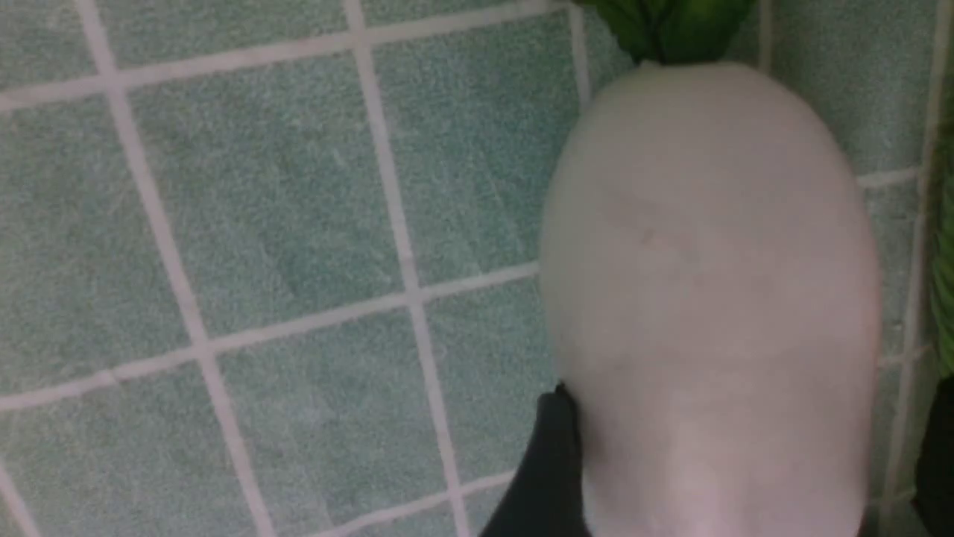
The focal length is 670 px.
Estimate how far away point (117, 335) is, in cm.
12.0
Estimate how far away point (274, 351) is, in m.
0.130
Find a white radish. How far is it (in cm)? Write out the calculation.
Position in the image: (708, 298)
Opposite edges: (542, 294), (879, 324)
Size in pixels = sqrt((879 - 542)**2 + (324 - 294)**2) = 338 px
Physical size ~ 5.4 cm
Distance = focal length * physical size / size in pixels = 670 * 5.4 / 338 = 10.7 cm
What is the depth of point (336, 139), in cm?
12.0
